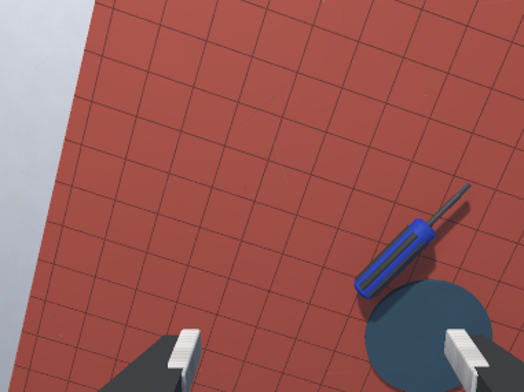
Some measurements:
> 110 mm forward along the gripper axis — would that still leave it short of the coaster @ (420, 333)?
yes
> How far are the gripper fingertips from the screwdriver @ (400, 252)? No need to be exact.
0.19 m
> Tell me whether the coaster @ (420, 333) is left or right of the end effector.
right
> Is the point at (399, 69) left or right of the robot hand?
right
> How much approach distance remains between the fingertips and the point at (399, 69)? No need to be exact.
0.18 m
